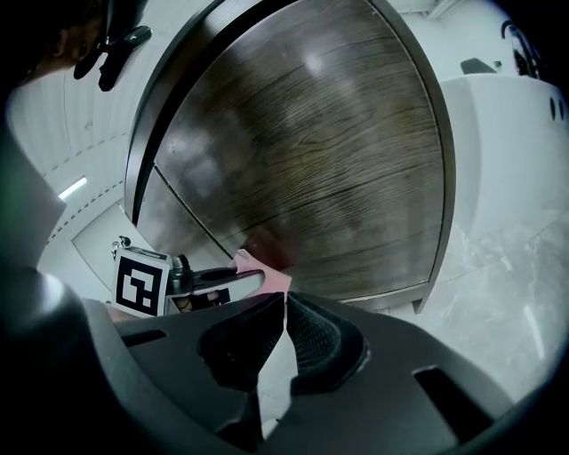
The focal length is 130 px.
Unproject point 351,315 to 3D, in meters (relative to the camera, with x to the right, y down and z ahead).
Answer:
(0.039, 0.052, 0.066)

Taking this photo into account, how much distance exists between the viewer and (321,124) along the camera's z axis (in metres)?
0.109

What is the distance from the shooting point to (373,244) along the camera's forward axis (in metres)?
0.176

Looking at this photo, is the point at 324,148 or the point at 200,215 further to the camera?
the point at 200,215

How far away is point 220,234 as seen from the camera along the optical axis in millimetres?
244

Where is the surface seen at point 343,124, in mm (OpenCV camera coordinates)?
(56, -97, 104)

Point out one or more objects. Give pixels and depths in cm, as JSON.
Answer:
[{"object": "door", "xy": [329, 152], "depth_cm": 12.3}, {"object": "cloth", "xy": [275, 282], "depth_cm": 22.3}]

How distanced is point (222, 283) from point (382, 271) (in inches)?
10.09

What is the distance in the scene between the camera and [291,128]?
117 millimetres

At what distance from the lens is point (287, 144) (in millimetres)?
128

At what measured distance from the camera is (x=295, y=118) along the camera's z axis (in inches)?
4.36

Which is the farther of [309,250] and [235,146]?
[309,250]

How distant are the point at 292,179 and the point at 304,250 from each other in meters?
0.114

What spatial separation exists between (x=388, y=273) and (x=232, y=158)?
309mm

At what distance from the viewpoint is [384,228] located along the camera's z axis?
0.156 meters

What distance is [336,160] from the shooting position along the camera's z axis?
0.414ft

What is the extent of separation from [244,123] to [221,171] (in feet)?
0.231

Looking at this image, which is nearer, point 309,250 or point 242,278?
point 242,278
